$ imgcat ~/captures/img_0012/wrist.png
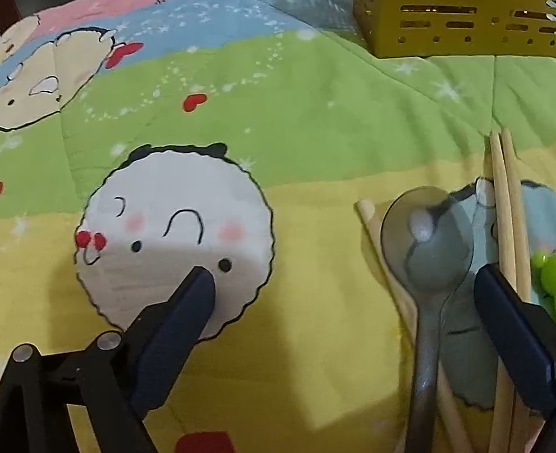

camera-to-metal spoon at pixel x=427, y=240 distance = 12.0cm
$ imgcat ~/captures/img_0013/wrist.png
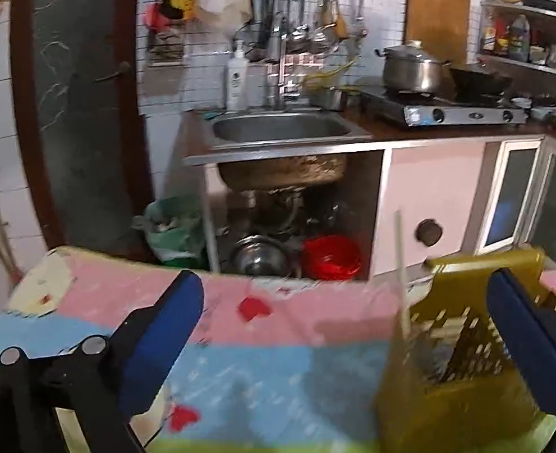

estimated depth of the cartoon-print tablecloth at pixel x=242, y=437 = 26.5cm
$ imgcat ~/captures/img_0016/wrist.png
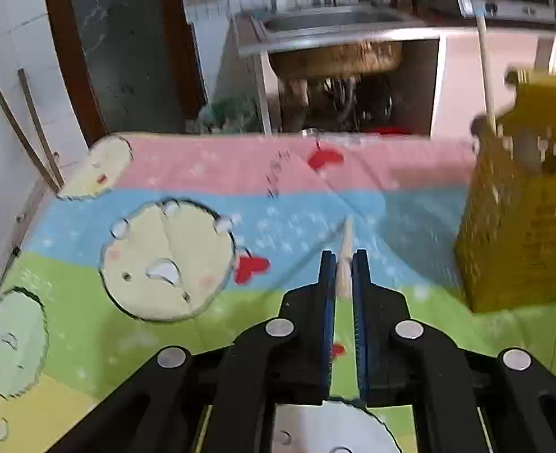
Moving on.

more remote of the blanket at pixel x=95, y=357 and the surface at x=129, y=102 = the surface at x=129, y=102
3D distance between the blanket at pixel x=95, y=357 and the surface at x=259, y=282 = 15.5cm
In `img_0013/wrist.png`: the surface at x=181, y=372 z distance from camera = 32.3cm
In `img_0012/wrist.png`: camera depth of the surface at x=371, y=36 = 17.9cm
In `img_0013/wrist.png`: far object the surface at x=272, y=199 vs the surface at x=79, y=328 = the surface at x=272, y=199
